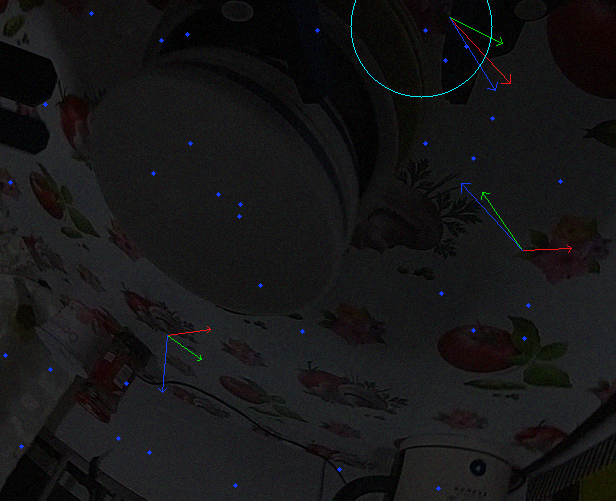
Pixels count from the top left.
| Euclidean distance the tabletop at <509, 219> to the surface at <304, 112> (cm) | 16 |
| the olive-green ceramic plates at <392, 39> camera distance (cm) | 16 |
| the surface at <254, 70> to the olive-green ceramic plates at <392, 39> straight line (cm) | 7 |
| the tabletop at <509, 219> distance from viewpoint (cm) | 23 |
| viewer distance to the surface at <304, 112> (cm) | 12 |
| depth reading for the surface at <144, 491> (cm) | 67 |
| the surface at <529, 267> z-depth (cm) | 24 |
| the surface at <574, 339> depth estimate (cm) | 27 |
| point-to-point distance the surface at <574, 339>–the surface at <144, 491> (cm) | 76 |
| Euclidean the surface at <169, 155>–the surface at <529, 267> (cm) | 22 |
